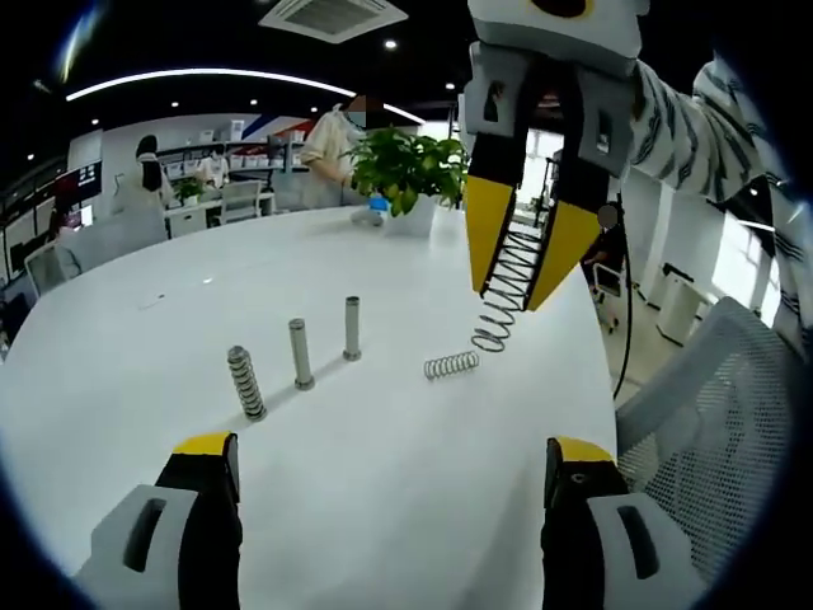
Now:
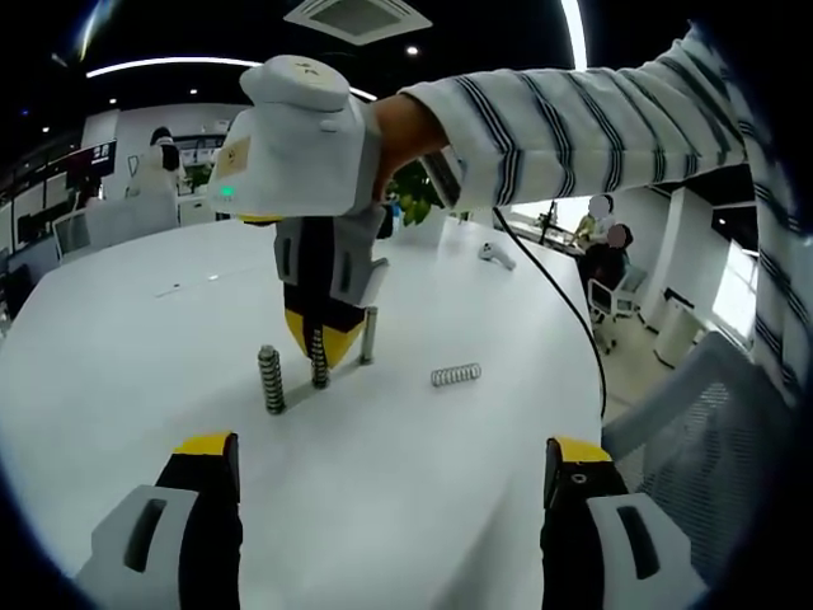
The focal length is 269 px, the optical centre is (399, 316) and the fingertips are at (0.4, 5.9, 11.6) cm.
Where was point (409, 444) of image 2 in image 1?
[401, 443]
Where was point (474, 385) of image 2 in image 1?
[471, 374]
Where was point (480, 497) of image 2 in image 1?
[485, 491]
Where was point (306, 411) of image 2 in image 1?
[290, 411]
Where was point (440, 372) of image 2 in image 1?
[433, 363]
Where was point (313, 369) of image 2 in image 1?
[295, 368]
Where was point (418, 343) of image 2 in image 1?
[409, 334]
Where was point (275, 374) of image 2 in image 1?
[248, 376]
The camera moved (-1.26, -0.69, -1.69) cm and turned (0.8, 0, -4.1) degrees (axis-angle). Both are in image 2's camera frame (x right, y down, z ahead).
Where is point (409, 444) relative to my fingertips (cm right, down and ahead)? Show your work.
Match in image 1: (401, 443)
Lens distortion: too large to triangulate
Depth ≈ 18.5 cm
Right of the camera ≈ 0.7 cm
Down from the camera ≈ 9.5 cm
Offset = (right, down, depth) - fingertips = (0.7, 9.5, 18.5) - (0.4, 5.9, 11.6) = (0.3, 3.6, 6.9) cm
Between the fingers? no
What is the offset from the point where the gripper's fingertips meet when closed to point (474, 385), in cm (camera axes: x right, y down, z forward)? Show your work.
Match in image 1: (471, 374)
Lens distortion: small
Without the rotation = (471, 374) rotated by (-0.8, 0, 4.1) degrees = (467, 383)
Disparity in x = 467 - 474 = -7 px, too small to triangulate
Depth ≈ 25.9 cm
Right of the camera ≈ 7.5 cm
Down from the camera ≈ 6.9 cm
Offset = (right, down, depth) - fingertips = (7.5, 6.9, 25.9) - (0.4, 5.9, 11.6) = (7.1, 1.0, 14.3) cm
Between the fingers? no
